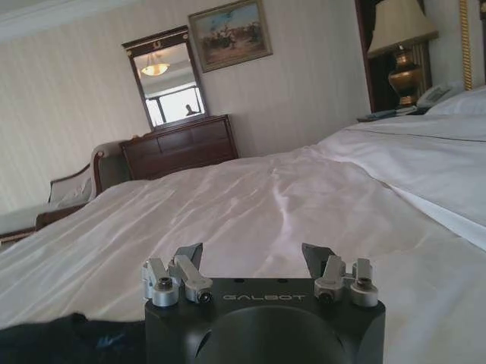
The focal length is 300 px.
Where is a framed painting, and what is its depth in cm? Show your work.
Pixel: (229, 36)
Edge pixels: (195, 44), (265, 25)
Apparent size = √((265 − 195)² + (44 − 25)²) = 73 px
Real size ≈ 77.4 cm
Depth = focal length × real size ÷ apparent size = 300 × 77.4 ÷ 73 = 318.1 cm
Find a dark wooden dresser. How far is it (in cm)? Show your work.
Pixel: (178, 146)
Edge pixels: (128, 163), (231, 134)
Apparent size = √((231 − 128)² + (163 − 134)²) = 107 px
Real size ≈ 110.8 cm
Depth = focal length × real size ÷ apparent size = 300 × 110.8 ÷ 107 = 310.7 cm
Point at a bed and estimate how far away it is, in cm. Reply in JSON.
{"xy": [304, 205], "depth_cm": 62.9}
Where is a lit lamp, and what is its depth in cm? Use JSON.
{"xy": [400, 45], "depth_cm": 193.9}
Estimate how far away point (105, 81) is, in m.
3.304
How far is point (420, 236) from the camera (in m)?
0.416
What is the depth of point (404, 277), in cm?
33.5
